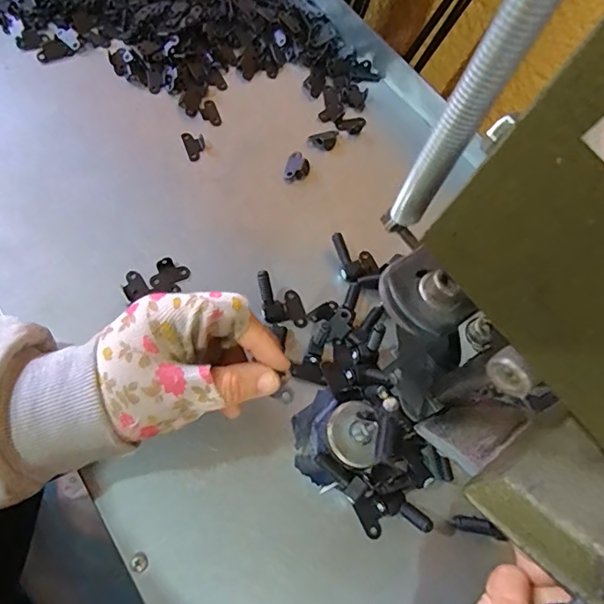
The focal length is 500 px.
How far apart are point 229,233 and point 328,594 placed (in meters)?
0.245

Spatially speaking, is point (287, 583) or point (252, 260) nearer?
point (287, 583)

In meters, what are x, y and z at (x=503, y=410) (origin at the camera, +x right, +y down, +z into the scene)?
(0.081, 0.044, 0.215)

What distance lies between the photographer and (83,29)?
43.4cm

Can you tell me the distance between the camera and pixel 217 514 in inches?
11.91

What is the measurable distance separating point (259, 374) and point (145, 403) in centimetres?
6.1

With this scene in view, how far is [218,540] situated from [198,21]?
1.439ft

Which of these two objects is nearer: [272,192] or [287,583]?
[287,583]

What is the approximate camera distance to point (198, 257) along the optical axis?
0.364m

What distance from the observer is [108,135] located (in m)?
0.393

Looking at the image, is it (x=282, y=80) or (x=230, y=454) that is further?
(x=282, y=80)

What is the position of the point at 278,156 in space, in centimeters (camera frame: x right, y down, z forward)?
(-2.2, -12.5, 41.9)

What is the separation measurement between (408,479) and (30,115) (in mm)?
398

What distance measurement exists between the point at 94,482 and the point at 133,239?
16.9 cm

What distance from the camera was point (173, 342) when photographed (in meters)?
0.254

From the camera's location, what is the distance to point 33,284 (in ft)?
1.100

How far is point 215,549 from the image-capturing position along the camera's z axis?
11.62 inches

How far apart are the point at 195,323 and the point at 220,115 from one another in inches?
9.78

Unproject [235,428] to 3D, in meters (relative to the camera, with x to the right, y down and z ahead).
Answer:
(-0.045, 0.082, 0.323)

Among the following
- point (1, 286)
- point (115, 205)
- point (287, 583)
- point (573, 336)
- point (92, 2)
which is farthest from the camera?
point (92, 2)

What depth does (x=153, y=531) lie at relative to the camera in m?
0.292

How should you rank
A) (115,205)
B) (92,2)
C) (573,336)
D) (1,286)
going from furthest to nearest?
(92,2) > (115,205) > (1,286) > (573,336)

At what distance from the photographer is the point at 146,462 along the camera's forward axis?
303 millimetres
